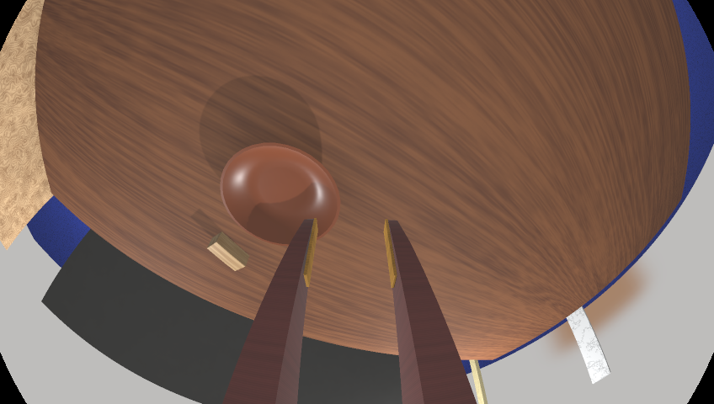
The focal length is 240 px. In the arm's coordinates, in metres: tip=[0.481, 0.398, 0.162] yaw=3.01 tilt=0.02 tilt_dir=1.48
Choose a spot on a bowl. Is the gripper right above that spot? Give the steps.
Bowl: pixel (278, 192)
Where the gripper would land: (352, 138)
Error right in the picture ~ -0.078 m
Error up in the picture ~ -0.059 m
Picture right, in the arm's axes = (cos(yaw), sin(yaw)) = (cos(3.01), sin(3.01)) = (-0.991, 0.131)
Picture up, in the arm's axes = (-sin(yaw), cos(yaw)) = (-0.131, -0.991)
Move = error right * picture right + error up * picture up = -0.078 * (-0.991, 0.131) + (-0.059) * (-0.131, -0.991) = (0.085, 0.048) m
Target = tip + move = (0.481, 0.398) + (0.085, 0.048) = (0.566, 0.446) m
Distance to move = sqrt(0.085**2 + 0.048**2) = 0.098 m
Lined up (within 0.02 m)? 0.098 >= 0.02, so no
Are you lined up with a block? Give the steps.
Block: pixel (228, 252)
Where the gripper would land: (352, 138)
Error right in the picture ~ -0.162 m
Error up in the picture ~ -0.142 m
Picture right, in the arm's axes = (cos(yaw), sin(yaw)) = (cos(3.01), sin(3.01)) = (-0.991, 0.131)
Picture up, in the arm's axes = (-sin(yaw), cos(yaw)) = (-0.131, -0.991)
Move = error right * picture right + error up * picture up = -0.162 * (-0.991, 0.131) + (-0.142) * (-0.131, -0.991) = (0.179, 0.119) m
Target = tip + move = (0.481, 0.398) + (0.179, 0.119) = (0.660, 0.517) m
Distance to move = sqrt(0.179**2 + 0.119**2) = 0.215 m
Lined up (within 0.02 m)? 0.215 >= 0.02, so no
